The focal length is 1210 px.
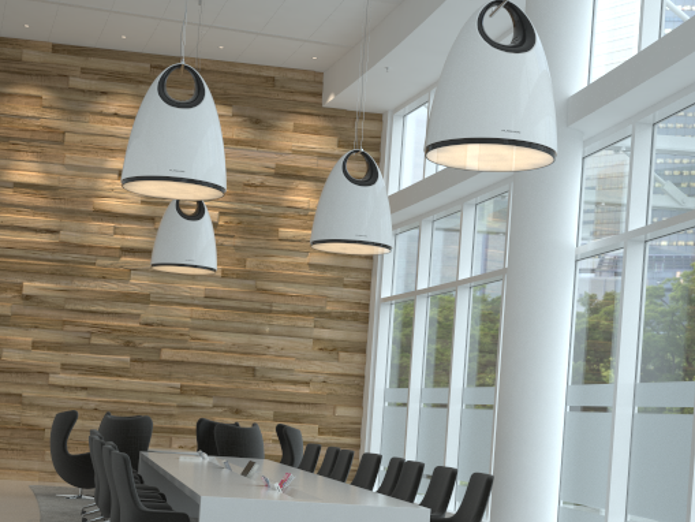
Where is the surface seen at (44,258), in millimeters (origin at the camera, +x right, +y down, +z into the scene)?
(-4638, -36, 18474)

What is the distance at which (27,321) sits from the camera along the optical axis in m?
18.3

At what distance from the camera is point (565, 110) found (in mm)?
12318

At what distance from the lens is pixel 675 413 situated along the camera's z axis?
414 inches

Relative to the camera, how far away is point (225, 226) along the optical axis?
1907 cm

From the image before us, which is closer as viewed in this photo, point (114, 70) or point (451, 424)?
point (451, 424)

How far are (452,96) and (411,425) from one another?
9926 mm

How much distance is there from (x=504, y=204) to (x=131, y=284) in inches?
249

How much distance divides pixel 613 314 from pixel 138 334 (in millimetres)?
8792

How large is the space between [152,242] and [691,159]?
392 inches

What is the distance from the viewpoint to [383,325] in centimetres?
1906

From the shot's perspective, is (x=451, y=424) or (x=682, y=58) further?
(x=451, y=424)

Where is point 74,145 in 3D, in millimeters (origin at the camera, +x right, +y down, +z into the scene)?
(-4195, -1758, 18769)

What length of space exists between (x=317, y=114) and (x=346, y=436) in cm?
510

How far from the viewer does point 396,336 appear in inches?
737

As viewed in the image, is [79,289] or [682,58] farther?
[79,289]

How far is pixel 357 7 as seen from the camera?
54.4ft

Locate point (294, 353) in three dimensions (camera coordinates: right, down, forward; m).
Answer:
(-0.84, 1.45, 19.05)

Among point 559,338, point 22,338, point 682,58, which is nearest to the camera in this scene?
point 682,58

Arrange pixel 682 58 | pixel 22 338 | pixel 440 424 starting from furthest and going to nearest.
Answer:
pixel 22 338, pixel 440 424, pixel 682 58

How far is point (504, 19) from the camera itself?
592 inches

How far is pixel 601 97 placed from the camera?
11537 millimetres

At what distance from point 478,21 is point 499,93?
589 millimetres
